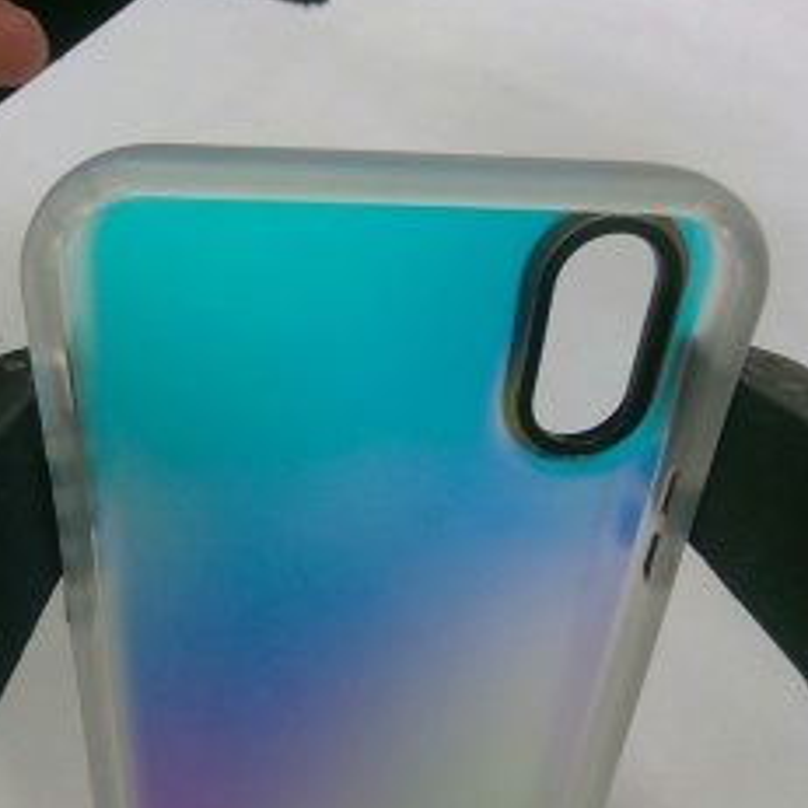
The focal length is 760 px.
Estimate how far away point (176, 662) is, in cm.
10.0
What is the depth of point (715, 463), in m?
0.088
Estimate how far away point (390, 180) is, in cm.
7.4
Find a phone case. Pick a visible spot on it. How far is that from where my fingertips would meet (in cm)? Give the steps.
Where the fingertips would meet: at (380, 442), depth ≈ 11.2 cm
Phone case: at (369, 561), depth ≈ 9.4 cm
Ahead = object depth - fingertip depth = 9.4 - 11.2 = -1.8 cm
Right of the fingertips ≈ -0.3 cm
Down from the fingertips ≈ 1.4 cm
Straight-line distance = √(ahead² + right² + down²) = √((-1.8)² + (-0.3)² + 1.4²) = 2.3 cm
